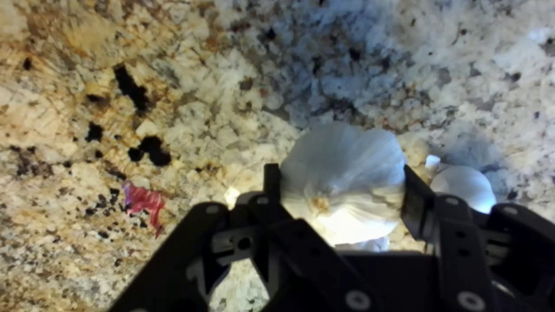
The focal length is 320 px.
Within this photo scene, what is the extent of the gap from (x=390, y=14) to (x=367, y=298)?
0.14 metres

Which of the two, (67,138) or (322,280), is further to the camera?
(67,138)

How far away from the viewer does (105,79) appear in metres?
0.19

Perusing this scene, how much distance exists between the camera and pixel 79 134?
0.675 ft

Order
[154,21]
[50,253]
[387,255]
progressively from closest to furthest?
[387,255], [154,21], [50,253]

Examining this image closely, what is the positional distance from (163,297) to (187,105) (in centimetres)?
13.4

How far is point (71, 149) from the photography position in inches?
8.30

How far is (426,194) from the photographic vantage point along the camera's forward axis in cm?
13.2

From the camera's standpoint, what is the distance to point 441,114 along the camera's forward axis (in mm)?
182

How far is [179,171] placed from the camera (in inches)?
8.32

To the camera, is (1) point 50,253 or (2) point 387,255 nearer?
(2) point 387,255

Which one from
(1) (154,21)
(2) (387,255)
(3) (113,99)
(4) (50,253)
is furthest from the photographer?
(4) (50,253)

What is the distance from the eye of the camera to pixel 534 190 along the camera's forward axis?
197mm

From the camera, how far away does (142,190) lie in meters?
0.22

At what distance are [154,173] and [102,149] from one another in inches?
1.42

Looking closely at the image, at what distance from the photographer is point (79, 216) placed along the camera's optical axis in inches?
9.22

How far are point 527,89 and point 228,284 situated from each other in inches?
9.25

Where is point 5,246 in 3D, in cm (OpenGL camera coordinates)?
(-21.8, -7.1, -25.3)

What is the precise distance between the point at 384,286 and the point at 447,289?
16 millimetres

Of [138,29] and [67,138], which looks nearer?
[138,29]

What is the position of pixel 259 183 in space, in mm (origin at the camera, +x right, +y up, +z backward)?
(-13, -17, -210)

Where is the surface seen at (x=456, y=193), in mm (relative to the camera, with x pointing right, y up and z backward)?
(98, -20, -176)

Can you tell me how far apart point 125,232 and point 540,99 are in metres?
0.28
